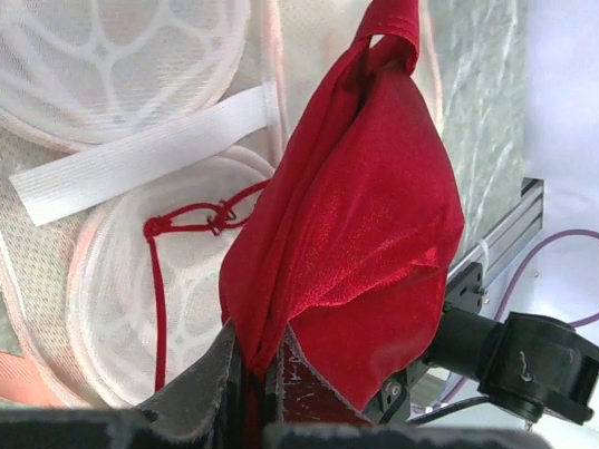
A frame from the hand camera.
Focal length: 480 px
1. Tell me which of the red fabric seen at (x=335, y=266) and the white strap seen at (x=66, y=186) sits nearer to the lens.
the red fabric
2. Grasp planning: width of the white strap seen at (x=66, y=186), in millimeters? No need to be exact.
23mm
